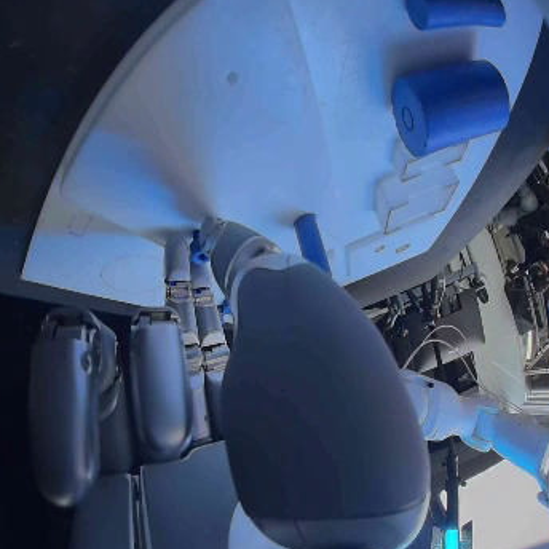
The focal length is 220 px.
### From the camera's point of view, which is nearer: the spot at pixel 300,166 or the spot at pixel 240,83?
The spot at pixel 240,83

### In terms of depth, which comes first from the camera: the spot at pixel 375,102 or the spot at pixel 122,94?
The spot at pixel 122,94

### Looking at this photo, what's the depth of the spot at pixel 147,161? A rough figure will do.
9 cm

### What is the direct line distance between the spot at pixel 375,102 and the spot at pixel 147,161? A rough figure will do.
12 cm

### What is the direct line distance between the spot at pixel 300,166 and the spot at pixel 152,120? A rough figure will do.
8 cm

